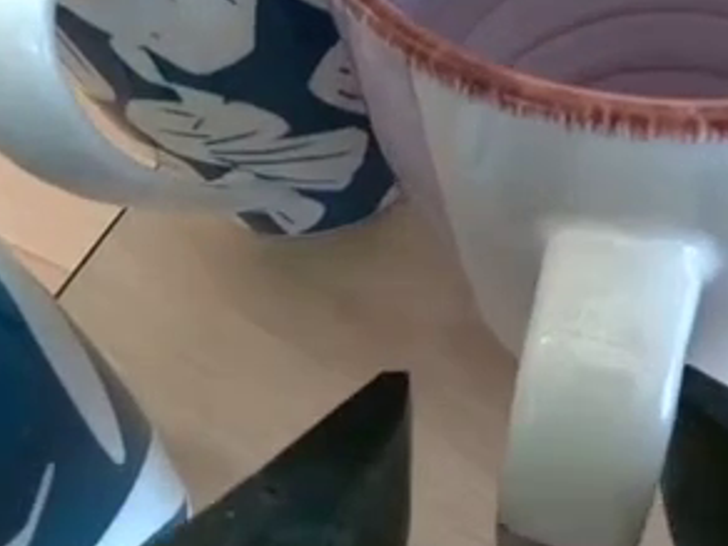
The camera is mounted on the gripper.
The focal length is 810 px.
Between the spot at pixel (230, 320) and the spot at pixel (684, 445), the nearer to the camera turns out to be the spot at pixel (684, 445).
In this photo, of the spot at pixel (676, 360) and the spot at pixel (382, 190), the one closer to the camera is the spot at pixel (676, 360).
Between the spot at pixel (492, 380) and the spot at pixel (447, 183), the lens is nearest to the spot at pixel (447, 183).
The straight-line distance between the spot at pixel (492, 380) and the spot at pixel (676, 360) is 9cm.
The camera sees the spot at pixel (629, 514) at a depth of 8cm.
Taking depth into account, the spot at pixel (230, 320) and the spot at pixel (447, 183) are 11cm apart.
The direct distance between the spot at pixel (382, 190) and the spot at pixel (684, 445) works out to 10cm.
